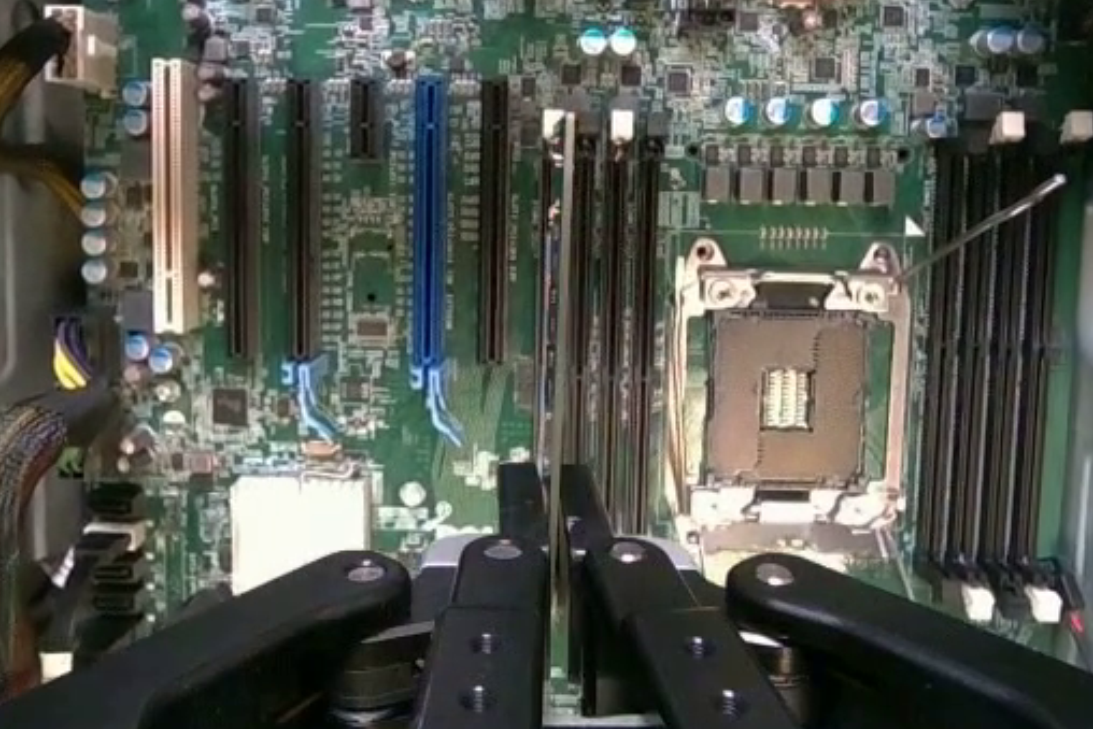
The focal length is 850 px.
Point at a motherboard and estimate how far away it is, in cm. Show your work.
Location: (360, 155)
Edge pixels: (85, 257), (1076, 232)
Size in the image = √((1076 - 85)² + (257 - 232)²) = 991 px
Physical size ≈ 31.9 cm
Distance = focal length × physical size / size in the image = 850 × 31.9 / 991 = 27.4 cm
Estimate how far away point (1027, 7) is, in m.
0.263
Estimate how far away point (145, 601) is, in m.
0.286
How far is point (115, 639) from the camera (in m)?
0.275
